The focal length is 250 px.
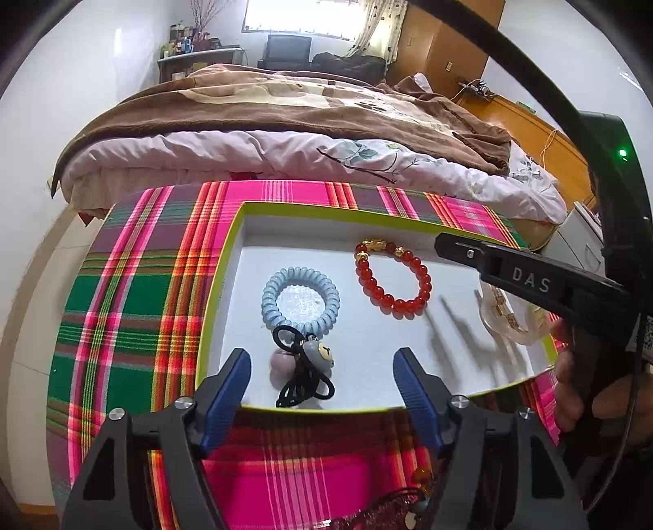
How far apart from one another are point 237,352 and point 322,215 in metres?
0.13

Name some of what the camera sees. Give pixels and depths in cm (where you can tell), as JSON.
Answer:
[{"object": "pale blue spiral hair tie", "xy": [300, 300]}, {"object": "bear charm", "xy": [304, 367], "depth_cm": 12.9}, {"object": "amber bead", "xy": [423, 475], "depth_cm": 11.4}]

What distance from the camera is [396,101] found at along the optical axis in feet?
3.55

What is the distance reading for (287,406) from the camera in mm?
126

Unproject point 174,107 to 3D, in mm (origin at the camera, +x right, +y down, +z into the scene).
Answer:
(-412, -490, 469)

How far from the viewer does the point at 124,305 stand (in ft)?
0.48

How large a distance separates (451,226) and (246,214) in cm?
24.1

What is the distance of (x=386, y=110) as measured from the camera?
0.86 m

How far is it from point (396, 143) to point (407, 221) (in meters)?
0.46

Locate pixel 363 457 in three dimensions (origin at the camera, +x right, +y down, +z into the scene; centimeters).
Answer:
(2.3, 10.1, 12.1)

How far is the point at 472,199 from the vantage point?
1.917ft

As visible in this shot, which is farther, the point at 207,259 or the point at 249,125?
the point at 249,125

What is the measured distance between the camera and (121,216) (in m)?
0.20

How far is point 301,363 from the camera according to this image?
5.11 inches

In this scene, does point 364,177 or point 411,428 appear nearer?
point 411,428

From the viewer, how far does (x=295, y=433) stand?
0.408 ft

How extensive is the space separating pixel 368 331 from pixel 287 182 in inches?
7.56

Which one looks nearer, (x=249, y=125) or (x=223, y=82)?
(x=249, y=125)
